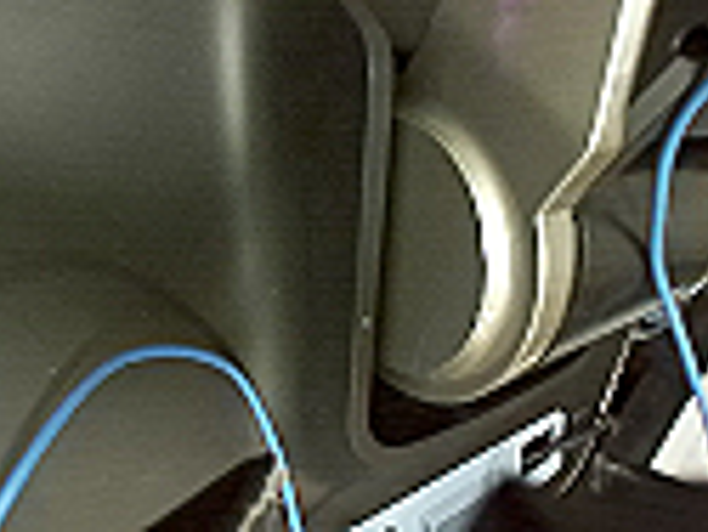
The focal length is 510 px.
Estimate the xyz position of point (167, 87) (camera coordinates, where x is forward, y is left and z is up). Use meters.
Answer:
(0.170, 0.063, 0.060)

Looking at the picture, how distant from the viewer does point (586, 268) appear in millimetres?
167

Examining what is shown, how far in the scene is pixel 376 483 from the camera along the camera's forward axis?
0.264m

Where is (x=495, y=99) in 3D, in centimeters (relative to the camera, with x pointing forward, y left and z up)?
(15.7, -4.3, 5.1)

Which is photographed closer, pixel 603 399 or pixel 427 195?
pixel 427 195

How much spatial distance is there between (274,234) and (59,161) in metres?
0.076

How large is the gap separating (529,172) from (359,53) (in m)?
0.066

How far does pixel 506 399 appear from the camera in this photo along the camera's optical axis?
282 millimetres

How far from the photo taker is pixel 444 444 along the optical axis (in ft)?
0.832

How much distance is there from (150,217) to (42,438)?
7.7 cm

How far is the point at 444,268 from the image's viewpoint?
6.82 inches

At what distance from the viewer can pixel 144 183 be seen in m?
0.170

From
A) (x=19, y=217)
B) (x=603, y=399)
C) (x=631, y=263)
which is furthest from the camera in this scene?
(x=603, y=399)

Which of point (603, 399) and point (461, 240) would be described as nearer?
point (461, 240)

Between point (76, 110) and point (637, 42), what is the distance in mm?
159

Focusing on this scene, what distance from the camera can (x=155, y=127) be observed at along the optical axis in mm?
170

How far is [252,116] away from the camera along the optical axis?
18.4cm
